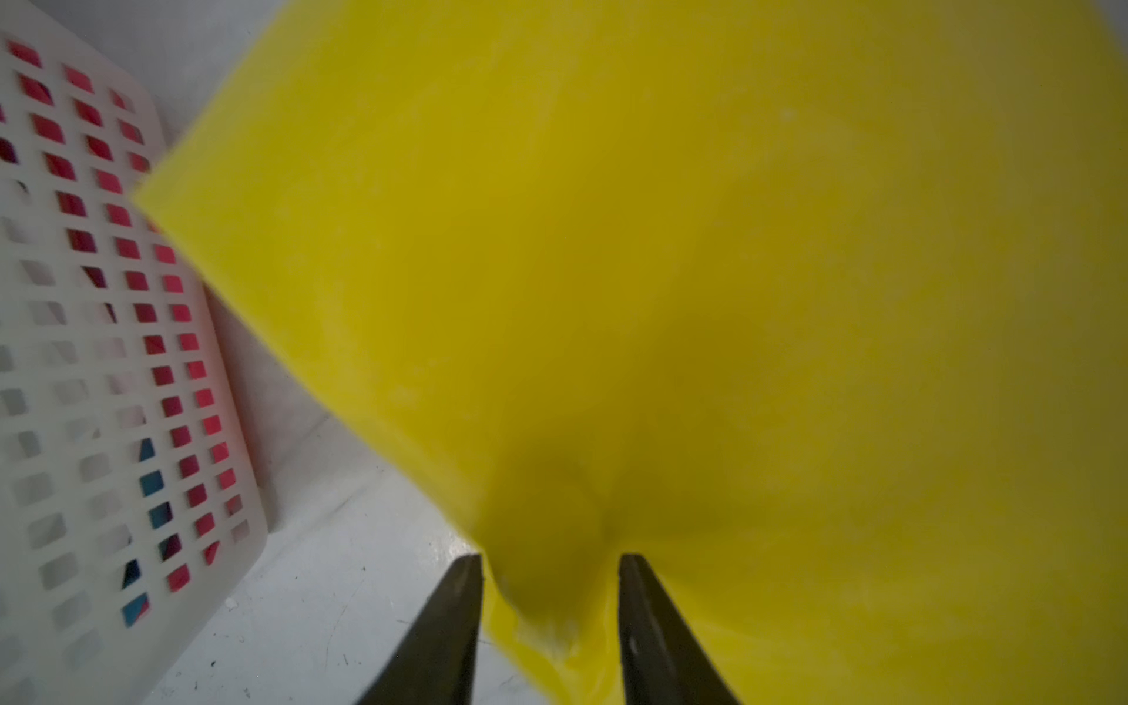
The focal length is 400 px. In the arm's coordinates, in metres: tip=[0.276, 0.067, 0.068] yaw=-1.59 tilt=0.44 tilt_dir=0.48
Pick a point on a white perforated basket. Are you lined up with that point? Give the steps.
White perforated basket: pixel (93, 365)
Where the gripper would land: (583, 490)
Gap right in the image ≈ -0.141 m
Gap up in the image ≈ 0.044 m
Image right, in the arm's axes = (cos(yaw), sin(yaw)) = (cos(-1.59), sin(-1.59)) = (-0.019, -1.000)
Image up, in the arm's axes = (-sin(yaw), cos(yaw)) = (1.000, -0.019)
Move = gap right * image right + gap up * image up = -0.141 * (-0.019, -1.000) + 0.044 * (1.000, -0.019) = (0.047, 0.140) m
Goal = tip + move = (0.276, 0.067) + (0.047, 0.140) = (0.323, 0.207) m
Length of the move = sqrt(0.047^2 + 0.140^2) = 0.148 m
Lined up (within 0.02 m)? 0.148 >= 0.02, so no
